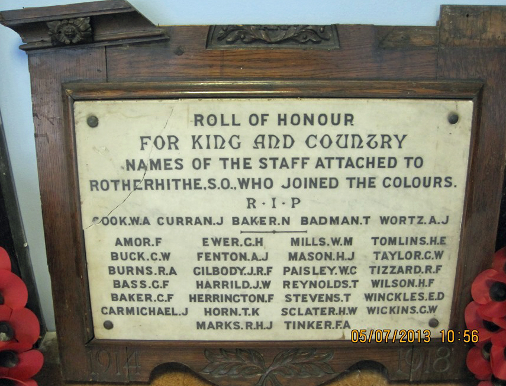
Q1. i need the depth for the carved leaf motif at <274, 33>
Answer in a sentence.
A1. The camera is 34.8 inches from the carved leaf motif at <274, 33>.

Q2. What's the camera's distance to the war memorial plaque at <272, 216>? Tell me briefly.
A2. 36.3 inches, roughly.

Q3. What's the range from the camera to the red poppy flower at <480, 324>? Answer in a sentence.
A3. I'd say 37.0 inches.

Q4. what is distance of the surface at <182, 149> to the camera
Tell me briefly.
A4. Depth: 35.4 inches.

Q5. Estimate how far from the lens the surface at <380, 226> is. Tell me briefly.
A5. About 36.5 inches from the camera.

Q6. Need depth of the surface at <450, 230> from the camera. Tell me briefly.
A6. About 36.6 inches from the camera.

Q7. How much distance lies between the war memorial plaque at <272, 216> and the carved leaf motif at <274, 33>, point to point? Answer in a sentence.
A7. I get 10.8 inches.

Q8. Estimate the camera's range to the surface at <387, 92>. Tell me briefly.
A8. Approximately 34.8 inches.

